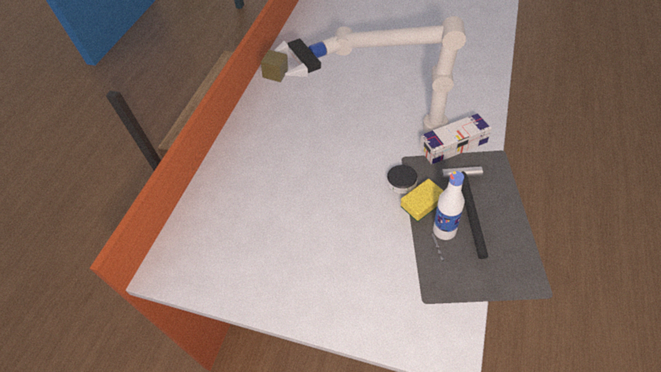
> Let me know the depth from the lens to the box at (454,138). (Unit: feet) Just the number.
4.2
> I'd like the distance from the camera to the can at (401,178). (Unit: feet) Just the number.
4.1
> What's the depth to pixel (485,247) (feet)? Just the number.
3.6
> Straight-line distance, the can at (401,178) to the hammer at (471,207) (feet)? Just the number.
0.7
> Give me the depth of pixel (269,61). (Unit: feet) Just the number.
4.0
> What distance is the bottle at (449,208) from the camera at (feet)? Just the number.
3.4
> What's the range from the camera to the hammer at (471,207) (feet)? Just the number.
3.9
